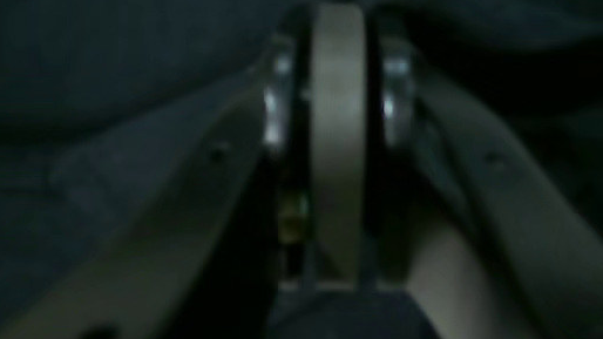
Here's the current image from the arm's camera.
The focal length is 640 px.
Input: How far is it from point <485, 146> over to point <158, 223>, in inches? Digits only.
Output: 1.6
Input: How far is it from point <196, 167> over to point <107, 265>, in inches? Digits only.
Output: 0.8
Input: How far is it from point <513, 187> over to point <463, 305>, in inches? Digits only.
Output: 0.6
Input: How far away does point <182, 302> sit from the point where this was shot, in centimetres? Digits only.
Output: 6.5
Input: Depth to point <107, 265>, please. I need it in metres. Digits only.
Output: 0.070
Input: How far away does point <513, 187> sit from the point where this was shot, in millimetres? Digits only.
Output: 76
